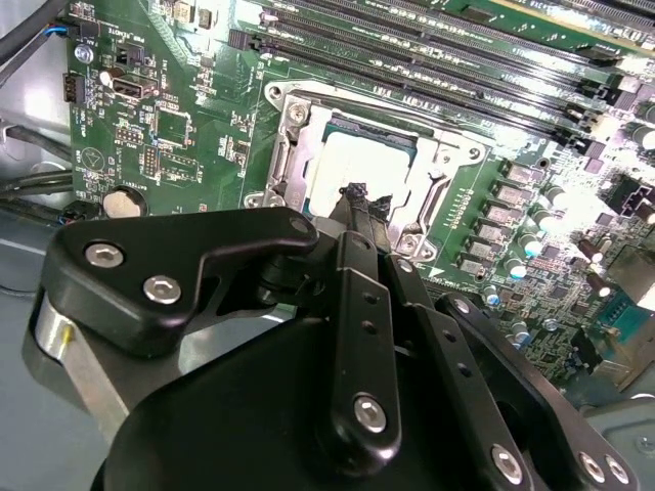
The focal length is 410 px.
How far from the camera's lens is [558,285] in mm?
214

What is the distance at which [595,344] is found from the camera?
0.215m

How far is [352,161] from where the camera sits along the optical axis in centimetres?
18.4

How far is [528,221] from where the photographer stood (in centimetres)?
19.8

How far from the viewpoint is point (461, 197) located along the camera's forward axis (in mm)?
196

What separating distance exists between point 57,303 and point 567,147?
18.3cm

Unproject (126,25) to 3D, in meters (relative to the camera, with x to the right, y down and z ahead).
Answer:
(-0.086, -0.095, 0.174)

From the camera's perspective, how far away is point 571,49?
6.26 inches

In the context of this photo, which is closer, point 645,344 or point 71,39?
point 71,39

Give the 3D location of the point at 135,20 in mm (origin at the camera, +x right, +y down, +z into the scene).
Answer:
(-82, -96, 172)

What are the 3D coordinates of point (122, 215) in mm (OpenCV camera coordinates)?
(-108, -15, 214)

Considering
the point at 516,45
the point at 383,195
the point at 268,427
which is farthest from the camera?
the point at 383,195

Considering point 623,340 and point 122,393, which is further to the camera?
point 623,340

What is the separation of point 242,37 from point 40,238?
17.6 cm

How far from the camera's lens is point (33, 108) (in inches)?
8.32

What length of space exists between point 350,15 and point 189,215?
0.378ft

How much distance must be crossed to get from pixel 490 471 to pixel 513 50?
159mm

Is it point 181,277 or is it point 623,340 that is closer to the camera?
point 181,277

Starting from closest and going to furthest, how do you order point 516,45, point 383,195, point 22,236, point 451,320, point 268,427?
point 268,427
point 451,320
point 516,45
point 383,195
point 22,236

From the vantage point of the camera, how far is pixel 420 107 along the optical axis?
6.94 inches

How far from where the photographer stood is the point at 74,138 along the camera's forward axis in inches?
7.94

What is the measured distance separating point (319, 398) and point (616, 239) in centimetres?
19.7

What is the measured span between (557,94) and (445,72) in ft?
0.156
